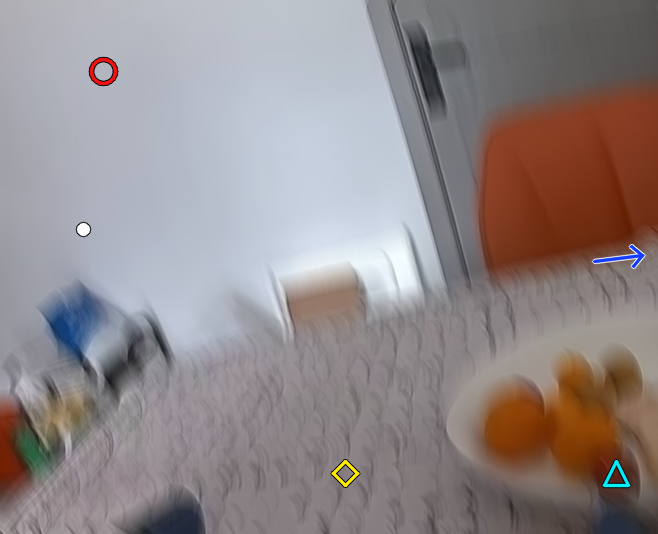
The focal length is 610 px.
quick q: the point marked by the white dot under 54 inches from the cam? No
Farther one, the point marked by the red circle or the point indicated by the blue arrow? The point marked by the red circle
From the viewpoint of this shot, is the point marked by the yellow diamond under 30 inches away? Yes
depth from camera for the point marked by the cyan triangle 10.3 inches
